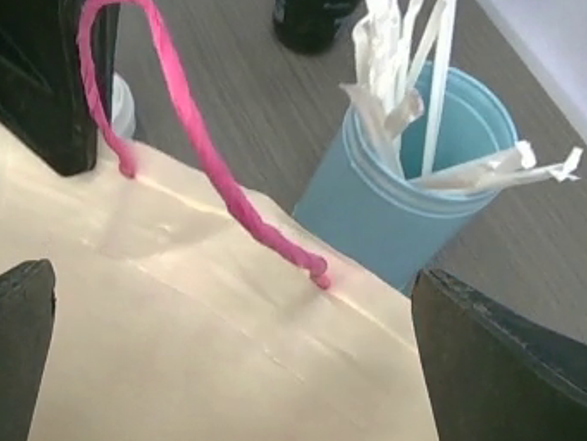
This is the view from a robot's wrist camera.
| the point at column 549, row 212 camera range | 61 centimeters |
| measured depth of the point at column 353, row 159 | 40 centimeters |
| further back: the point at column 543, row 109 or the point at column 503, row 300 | The point at column 543, row 109 |
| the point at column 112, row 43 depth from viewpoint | 20 centimeters |
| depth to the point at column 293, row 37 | 61 centimeters |
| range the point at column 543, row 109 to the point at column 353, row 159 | 34 centimeters |
